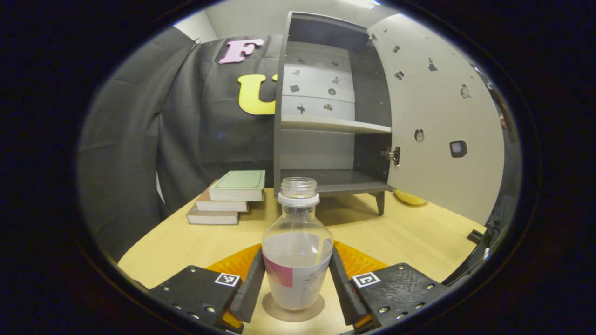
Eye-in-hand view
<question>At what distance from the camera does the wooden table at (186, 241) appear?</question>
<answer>~27.9 cm.</answer>
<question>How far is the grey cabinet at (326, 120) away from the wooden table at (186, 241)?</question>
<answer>~54.1 cm.</answer>
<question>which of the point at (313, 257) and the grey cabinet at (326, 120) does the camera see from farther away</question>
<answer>The grey cabinet at (326, 120).</answer>
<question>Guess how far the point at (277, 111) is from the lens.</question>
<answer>~32.9 cm.</answer>
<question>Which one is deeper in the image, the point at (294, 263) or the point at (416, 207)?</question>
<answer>The point at (416, 207).</answer>
